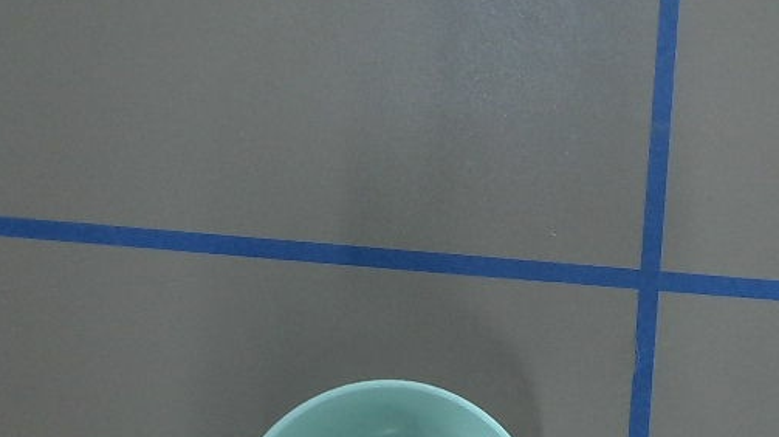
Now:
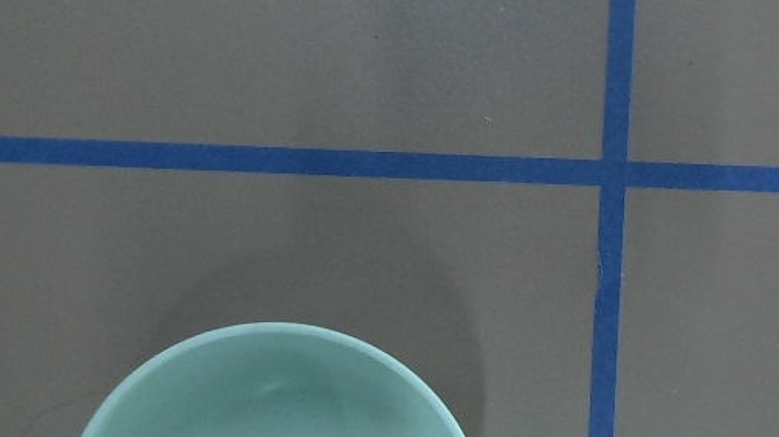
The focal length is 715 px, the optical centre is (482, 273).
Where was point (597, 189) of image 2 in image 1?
[635, 292]
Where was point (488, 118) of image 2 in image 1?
[553, 233]
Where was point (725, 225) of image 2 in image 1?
[737, 324]
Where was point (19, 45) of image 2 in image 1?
[201, 164]
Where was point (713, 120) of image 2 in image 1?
[728, 241]
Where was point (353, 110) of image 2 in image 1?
[450, 223]
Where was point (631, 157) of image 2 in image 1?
[663, 268]
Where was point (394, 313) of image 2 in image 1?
[472, 382]
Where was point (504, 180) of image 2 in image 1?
[563, 281]
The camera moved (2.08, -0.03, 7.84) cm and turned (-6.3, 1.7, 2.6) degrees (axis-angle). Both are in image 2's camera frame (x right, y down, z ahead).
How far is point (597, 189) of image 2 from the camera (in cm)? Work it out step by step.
Match in image 1: (635, 292)
Lens distortion: small
Without the rotation = (635, 292) rotated by (6.3, -1.7, -2.6) degrees = (612, 207)
Shift in y = 207 - 189 = 18 px
Pixels from centre = 207 - 273 = -66 px
Depth = (focal length * move down - pixels from centre * move ahead) / shift = (715 * (-0.03) - (-66) * 7.84) / 18 = (-21.45 - (-517.44)) / 18 = 495.99 / 18 = 27.6 cm
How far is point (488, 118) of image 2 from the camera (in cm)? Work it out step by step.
Match in image 1: (553, 233)
Lens distortion: small
Without the rotation = (553, 233) rotated by (6.3, -1.7, -2.6) degrees = (529, 151)
Shift in x = 529 - 488 = 41 px
Pixels from centre = 529 - 482 = 47 px
Depth = (focal length * move right - pixels from centre * move ahead) / shift = (715 * 2.08 - 47 * 7.84) / 41 = (1487.2 - 368.48) / 41 = 1118.72 / 41 = 27.3 cm
